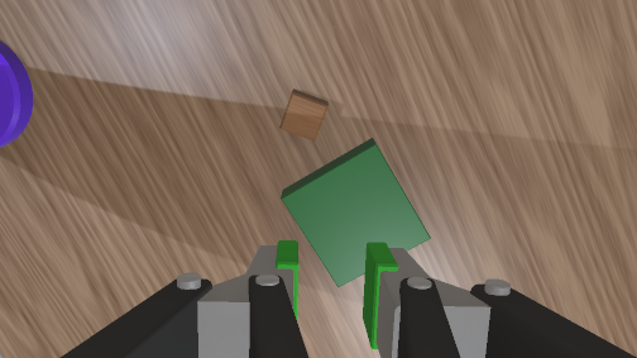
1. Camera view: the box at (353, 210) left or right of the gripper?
It's right for the box at (353, 210).
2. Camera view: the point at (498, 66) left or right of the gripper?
It's right for the point at (498, 66).
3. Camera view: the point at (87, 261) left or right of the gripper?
It's left for the point at (87, 261).
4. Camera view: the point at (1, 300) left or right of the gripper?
It's left for the point at (1, 300).
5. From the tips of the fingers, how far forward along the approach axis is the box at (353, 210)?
About 23.8 cm.
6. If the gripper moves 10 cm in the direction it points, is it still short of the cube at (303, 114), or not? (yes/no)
Yes.
